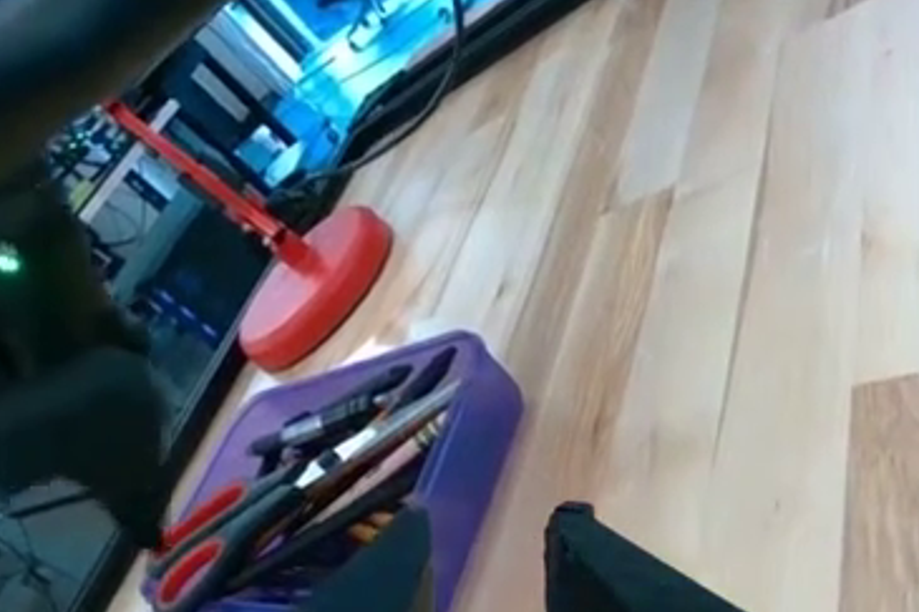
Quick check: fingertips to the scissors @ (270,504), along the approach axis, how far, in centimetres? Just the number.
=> 25.5
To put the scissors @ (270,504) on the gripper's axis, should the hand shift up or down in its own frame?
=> down
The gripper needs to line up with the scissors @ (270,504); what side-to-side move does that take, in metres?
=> left 0.082
